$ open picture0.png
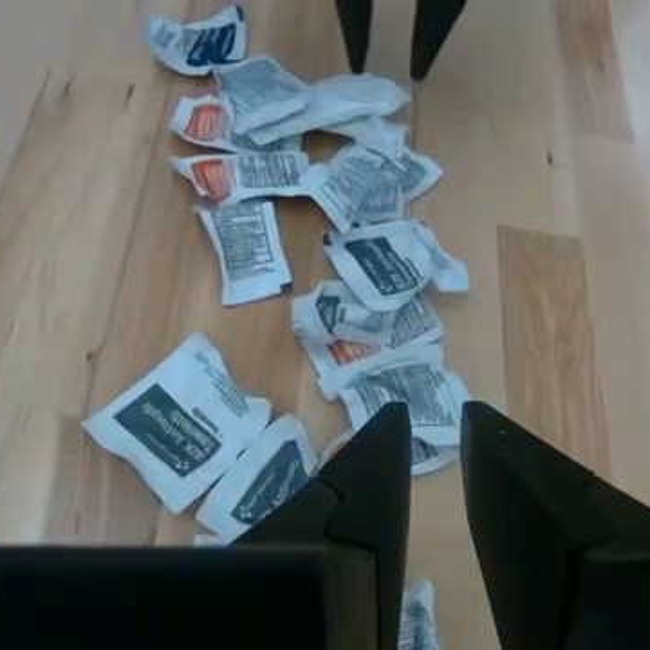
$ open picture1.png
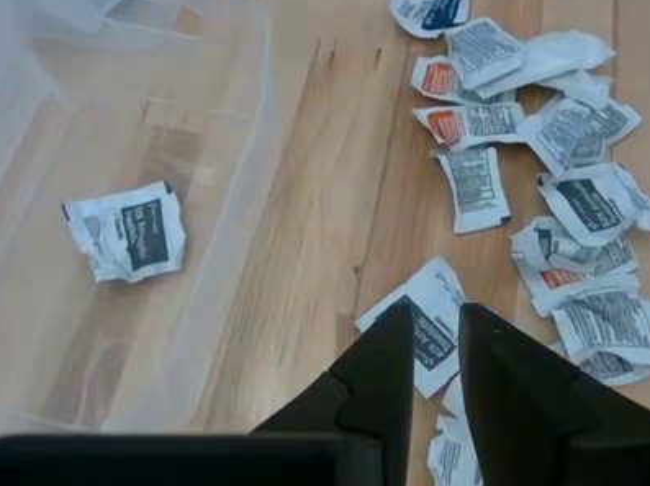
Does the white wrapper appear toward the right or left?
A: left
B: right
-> B
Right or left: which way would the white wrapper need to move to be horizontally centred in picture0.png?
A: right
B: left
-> A
